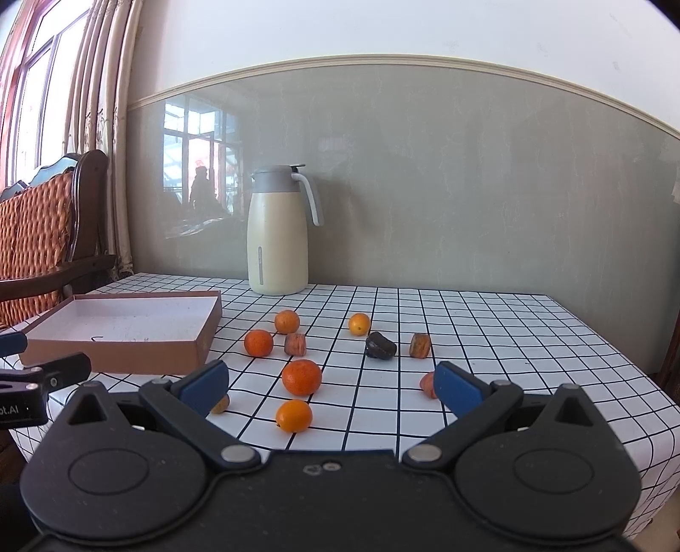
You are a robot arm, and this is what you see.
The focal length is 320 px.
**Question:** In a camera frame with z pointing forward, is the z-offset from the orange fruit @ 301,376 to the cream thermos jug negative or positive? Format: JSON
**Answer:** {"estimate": "positive"}

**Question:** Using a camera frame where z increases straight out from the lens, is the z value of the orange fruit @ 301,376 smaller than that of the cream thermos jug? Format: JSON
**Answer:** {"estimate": "yes"}

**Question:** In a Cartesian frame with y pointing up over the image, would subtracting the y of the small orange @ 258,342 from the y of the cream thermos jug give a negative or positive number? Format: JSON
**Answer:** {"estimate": "positive"}

